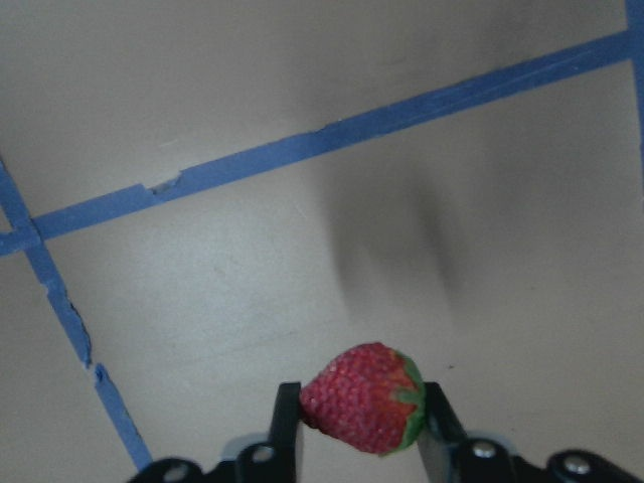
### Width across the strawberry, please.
Looks like 3.2 centimeters.

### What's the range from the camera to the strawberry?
I'd estimate 12.6 centimeters.

